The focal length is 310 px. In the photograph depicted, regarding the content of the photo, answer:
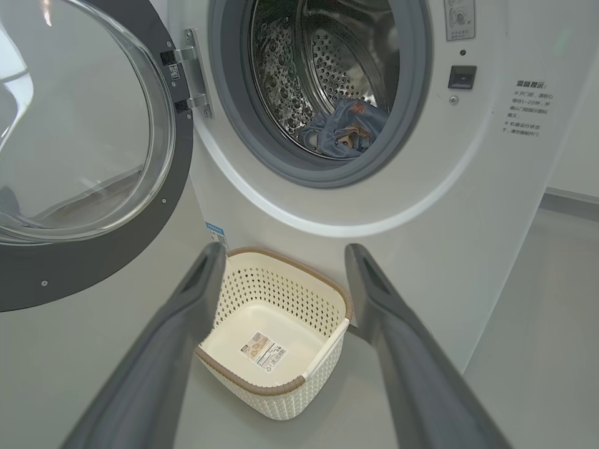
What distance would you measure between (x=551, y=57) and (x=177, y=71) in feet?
1.336

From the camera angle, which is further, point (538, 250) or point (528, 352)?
point (538, 250)

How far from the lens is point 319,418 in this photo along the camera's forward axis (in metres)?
0.473

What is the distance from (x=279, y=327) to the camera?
59.5 cm

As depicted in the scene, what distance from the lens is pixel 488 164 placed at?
0.297 metres

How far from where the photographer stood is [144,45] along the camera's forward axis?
0.367 meters

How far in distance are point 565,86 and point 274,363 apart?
1.674ft

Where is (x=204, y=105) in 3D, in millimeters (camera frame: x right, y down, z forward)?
(-154, -193, 485)

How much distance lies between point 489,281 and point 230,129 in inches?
16.09

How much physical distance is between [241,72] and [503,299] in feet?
2.115

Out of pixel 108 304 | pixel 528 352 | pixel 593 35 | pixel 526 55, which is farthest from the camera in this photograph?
pixel 108 304

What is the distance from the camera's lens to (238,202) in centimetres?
55.9

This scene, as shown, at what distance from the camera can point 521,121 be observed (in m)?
0.266

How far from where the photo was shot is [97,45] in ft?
1.072

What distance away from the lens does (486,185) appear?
1.012 ft

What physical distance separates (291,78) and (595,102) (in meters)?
0.650

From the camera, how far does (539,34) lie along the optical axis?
0.755 ft

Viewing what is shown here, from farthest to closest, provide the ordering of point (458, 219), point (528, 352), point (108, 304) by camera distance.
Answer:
point (108, 304)
point (528, 352)
point (458, 219)

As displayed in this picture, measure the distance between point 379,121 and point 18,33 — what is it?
0.448 meters

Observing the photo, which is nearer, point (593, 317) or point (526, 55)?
point (526, 55)

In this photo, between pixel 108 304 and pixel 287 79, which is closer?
pixel 287 79

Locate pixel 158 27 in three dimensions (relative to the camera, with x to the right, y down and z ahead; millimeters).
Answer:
(-183, -257, 382)

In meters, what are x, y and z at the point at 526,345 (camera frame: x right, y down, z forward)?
(0.390, 0.209, 0.559)
